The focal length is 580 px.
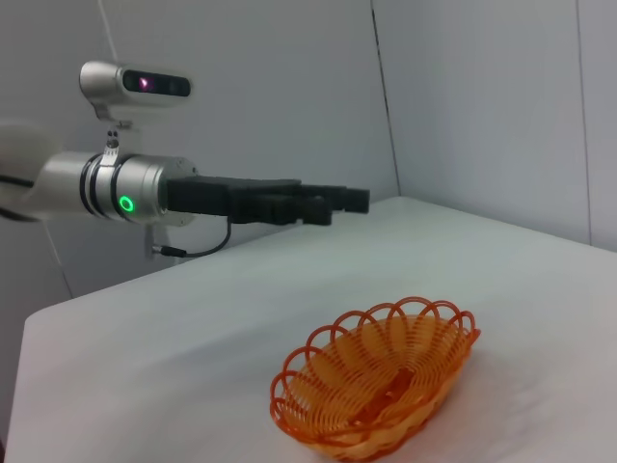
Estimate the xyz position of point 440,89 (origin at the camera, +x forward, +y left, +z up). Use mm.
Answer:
(795, -170, 195)

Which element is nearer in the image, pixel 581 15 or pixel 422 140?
pixel 581 15

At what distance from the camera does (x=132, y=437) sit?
0.454m

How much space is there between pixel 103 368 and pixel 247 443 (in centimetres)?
22.6

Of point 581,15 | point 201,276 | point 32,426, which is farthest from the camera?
point 201,276

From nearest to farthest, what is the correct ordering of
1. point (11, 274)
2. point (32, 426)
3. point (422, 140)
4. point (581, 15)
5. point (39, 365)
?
point (32, 426)
point (581, 15)
point (39, 365)
point (422, 140)
point (11, 274)

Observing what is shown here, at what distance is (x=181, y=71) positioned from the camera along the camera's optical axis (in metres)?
0.816

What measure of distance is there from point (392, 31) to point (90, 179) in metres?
0.564

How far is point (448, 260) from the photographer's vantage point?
66.1 centimetres

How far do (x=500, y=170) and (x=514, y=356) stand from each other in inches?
13.39

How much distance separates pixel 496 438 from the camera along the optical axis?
37.1cm

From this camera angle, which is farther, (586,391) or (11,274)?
(11,274)

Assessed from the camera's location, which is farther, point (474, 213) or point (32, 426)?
point (474, 213)

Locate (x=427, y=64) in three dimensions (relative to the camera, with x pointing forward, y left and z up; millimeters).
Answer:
(802, -154, 231)

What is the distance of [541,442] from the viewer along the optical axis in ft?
1.178

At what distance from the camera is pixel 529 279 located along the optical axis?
1.882ft

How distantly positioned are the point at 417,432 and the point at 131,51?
2.069ft

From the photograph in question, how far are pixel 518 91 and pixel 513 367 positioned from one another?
356 mm

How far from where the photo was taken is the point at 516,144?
0.694 metres

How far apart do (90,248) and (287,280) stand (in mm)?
496

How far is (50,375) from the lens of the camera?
586 millimetres

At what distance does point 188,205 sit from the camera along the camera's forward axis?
16.79 inches

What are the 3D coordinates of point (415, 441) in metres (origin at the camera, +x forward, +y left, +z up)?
(0.384, -0.066, -0.136)
